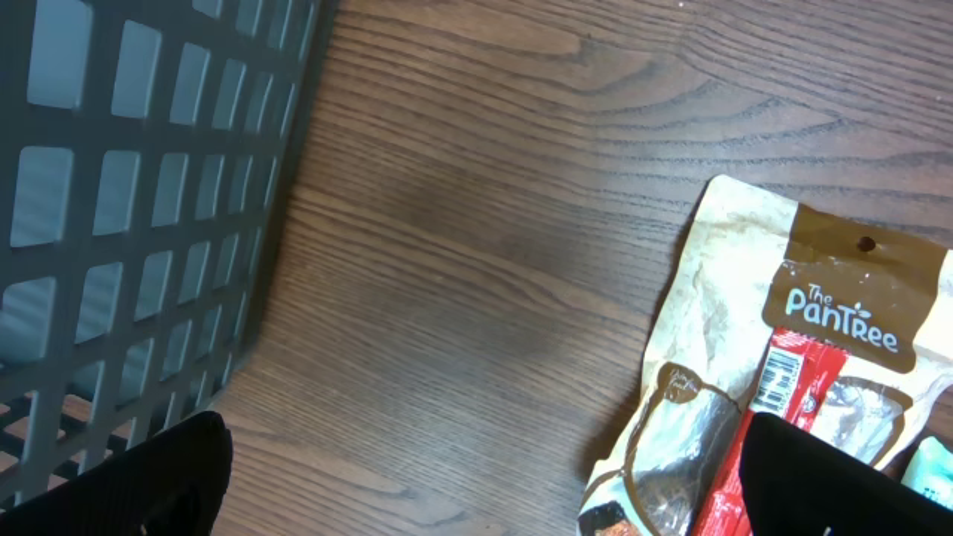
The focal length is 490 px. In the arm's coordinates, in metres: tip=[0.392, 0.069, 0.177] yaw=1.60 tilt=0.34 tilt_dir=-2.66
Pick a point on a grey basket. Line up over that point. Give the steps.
Grey basket: at (154, 87)
Going straight down, the gripper lands at: (526, 282)
Gap right in the picture ≈ -0.101 m
Gap up in the picture ≈ 0.079 m
Picture right, in the arm's axes = (cos(yaw), sin(yaw)) = (cos(1.60), sin(1.60)) = (-0.029, 1.000)
Picture up, in the arm's axes = (-sin(yaw), cos(yaw)) = (-1.000, -0.029)
Move = gap right × picture right + gap up × picture up = -0.101 × (-0.029, 1.000) + 0.079 × (-1.000, -0.029) = (-0.076, -0.103) m
Target = tip + move = (0.392, 0.069) + (-0.076, -0.103) = (0.316, -0.034) m
Distance to move = √((-0.076)² + (-0.103)²) = 0.128 m
Lined up before the move (within 0.02 m)? 0.128 ≥ 0.02, so no
